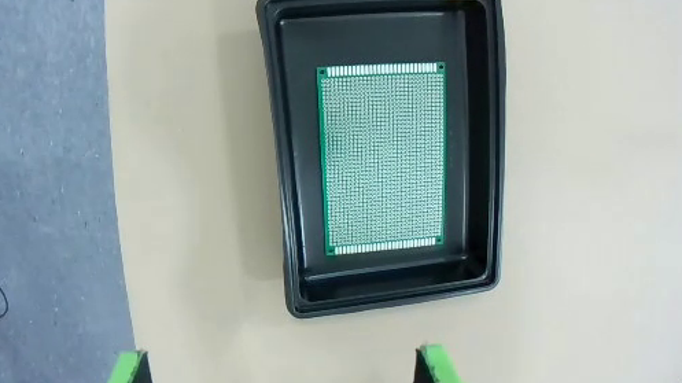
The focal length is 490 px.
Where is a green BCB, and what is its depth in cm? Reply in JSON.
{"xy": [382, 158], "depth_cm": 30.0}
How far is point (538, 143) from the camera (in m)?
0.305
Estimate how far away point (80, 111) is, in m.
1.127
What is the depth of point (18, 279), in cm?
126.0
